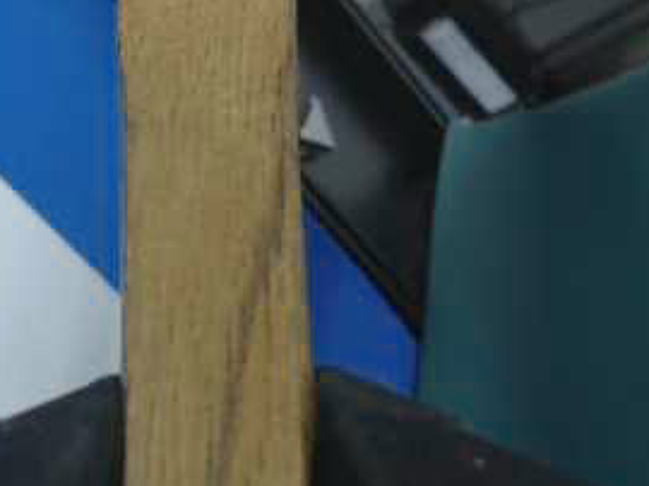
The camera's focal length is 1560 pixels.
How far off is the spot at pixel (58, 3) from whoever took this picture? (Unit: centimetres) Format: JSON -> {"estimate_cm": 57.4}
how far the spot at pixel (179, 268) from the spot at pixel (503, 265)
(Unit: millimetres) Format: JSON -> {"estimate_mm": 531}
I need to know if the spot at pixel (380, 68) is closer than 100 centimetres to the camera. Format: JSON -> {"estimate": true}
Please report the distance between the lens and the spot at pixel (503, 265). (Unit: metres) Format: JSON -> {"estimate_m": 0.660}
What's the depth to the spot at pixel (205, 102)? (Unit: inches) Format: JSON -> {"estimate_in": 5.6}
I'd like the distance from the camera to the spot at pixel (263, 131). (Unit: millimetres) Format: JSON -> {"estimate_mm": 141}
